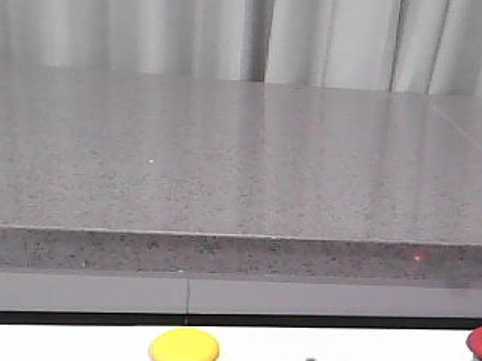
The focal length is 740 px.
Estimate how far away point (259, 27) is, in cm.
120.9
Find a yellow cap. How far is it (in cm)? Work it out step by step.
Location: (186, 351)
Edge pixels: (150, 351), (219, 351)
Apparent size = 219 − 150 = 69 px
True size ≈ 3.7 cm
Depth = focal length × true size / apparent size = 740 × 3.7 / 69 = 39.7 cm
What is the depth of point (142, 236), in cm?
64.3
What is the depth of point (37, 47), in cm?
117.8
